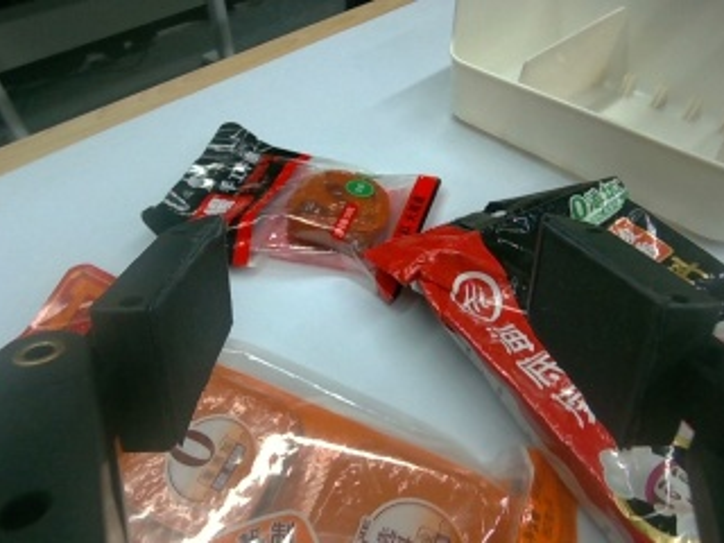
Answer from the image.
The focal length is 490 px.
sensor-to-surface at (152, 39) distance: 2.086 m
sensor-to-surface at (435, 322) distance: 0.250 m
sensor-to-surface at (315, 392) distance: 0.222 m
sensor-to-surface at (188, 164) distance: 0.344 m
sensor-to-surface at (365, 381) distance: 0.227 m
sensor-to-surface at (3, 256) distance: 0.283 m
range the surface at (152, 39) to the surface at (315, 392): 2.317 m
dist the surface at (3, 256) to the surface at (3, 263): 0.006 m
